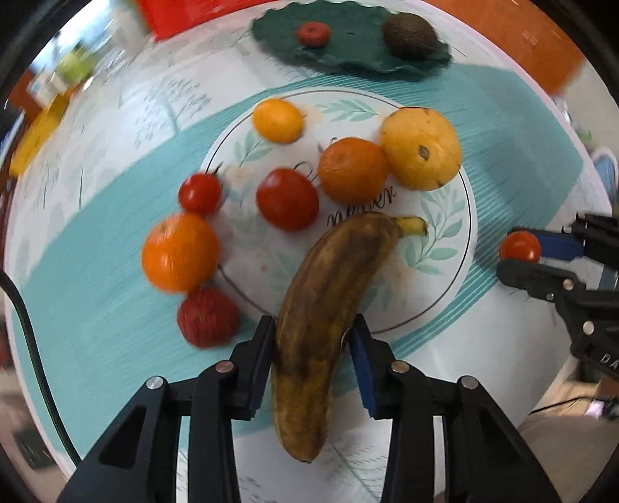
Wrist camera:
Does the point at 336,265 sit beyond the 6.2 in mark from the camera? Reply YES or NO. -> NO
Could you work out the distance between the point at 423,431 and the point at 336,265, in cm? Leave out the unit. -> 7.5
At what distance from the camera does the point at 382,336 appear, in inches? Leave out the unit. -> 5.1
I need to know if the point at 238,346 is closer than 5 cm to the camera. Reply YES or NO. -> NO
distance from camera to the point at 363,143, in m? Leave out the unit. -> 0.118
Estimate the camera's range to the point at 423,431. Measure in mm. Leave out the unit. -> 47
